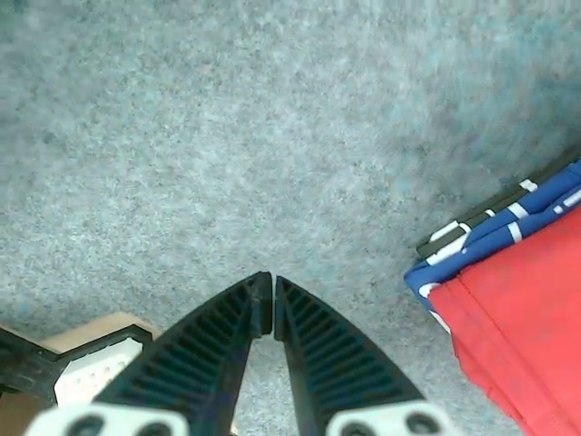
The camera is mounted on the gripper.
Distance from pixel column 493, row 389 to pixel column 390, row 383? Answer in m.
~0.163 m
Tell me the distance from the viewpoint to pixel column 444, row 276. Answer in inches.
Roughly 8.1 in from the viewpoint.
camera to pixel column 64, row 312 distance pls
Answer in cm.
Around 25.2 cm.
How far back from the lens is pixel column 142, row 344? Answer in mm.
259 mm or so.
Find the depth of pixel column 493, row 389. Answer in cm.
About 21.6 cm.
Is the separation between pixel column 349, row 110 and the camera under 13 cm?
No
